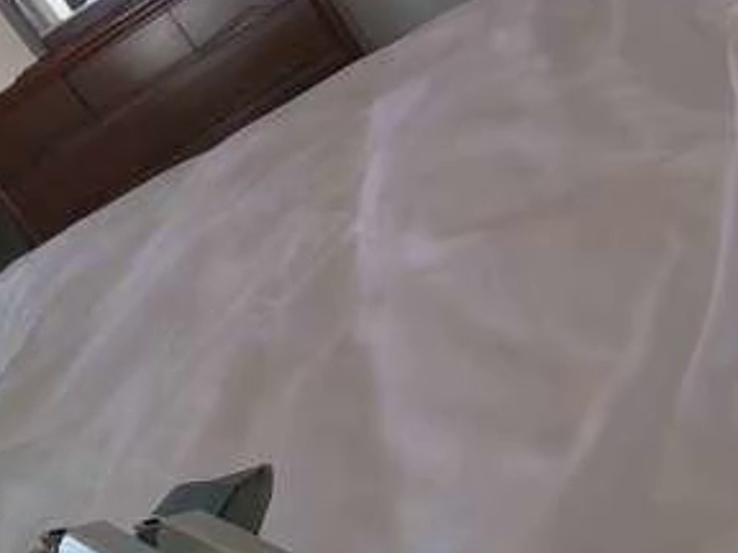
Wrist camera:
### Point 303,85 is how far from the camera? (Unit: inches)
118.4 in

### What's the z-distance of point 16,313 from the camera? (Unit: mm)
1242 mm

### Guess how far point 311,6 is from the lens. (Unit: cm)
292.0 cm

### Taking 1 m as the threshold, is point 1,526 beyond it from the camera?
no

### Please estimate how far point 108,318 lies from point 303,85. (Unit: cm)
218.0 cm

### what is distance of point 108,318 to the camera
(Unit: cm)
91.5 cm

